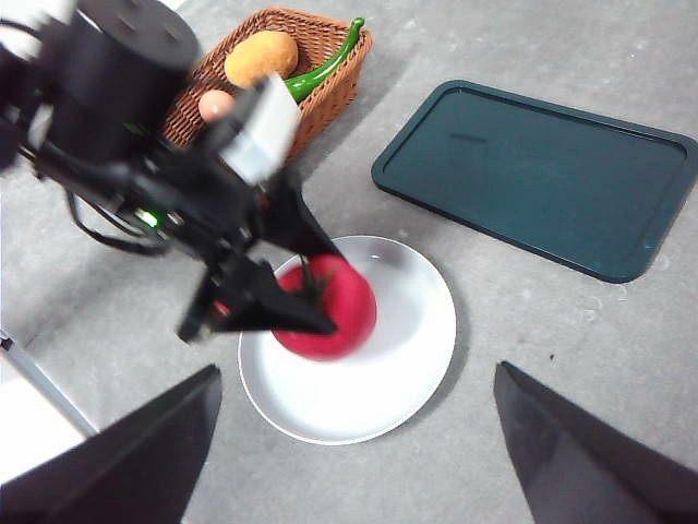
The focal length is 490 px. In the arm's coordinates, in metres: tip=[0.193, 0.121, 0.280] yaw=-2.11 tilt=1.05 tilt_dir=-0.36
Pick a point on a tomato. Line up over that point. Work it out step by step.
Tomato: pixel (345, 299)
Where the gripper would land: below the picture
Gap right in the picture: about -0.060 m
Gap up in the picture: about 0.137 m
Picture right, in the arm's axes = (cos(yaw), sin(yaw)) = (cos(-2.11), sin(-2.11)) = (-0.513, -0.858)
Picture up, in the arm's axes = (-sin(yaw), cos(yaw)) = (0.858, -0.513)
Move = gap right * picture right + gap up * picture up = -0.060 * (-0.513, -0.858) + 0.137 * (0.858, -0.513) = (0.148, -0.019) m
New position = tip + move = (0.193, 0.121) + (0.148, -0.019) = (0.341, 0.102) m
Distance to move = sqrt(0.148^2 + (-0.019)^2) = 0.149 m
Lined up to begin with (within 0.02 m)? 0.149 >= 0.02, so no
